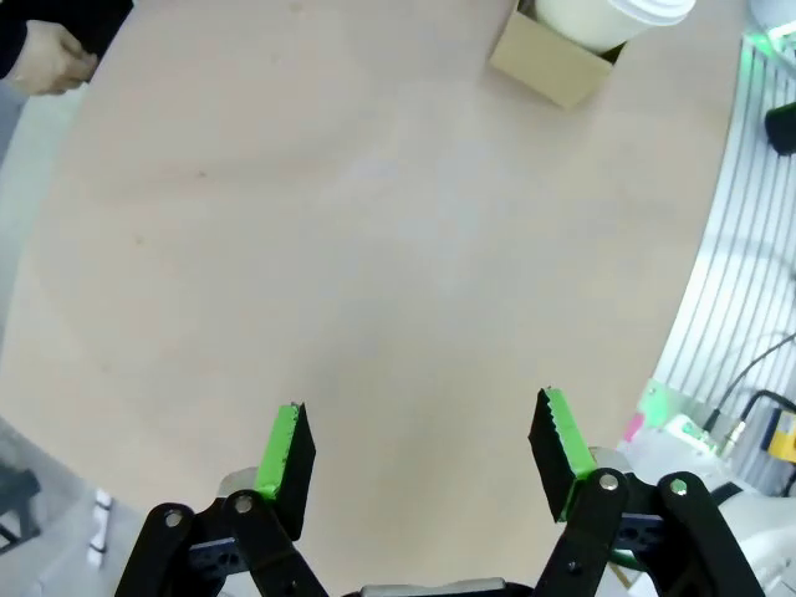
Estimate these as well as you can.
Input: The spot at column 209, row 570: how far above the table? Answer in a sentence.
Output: Its height is 26.9 cm.
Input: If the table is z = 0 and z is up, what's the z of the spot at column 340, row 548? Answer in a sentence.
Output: Its height is 0.0 cm.
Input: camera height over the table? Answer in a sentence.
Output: It's 35.6 cm up.
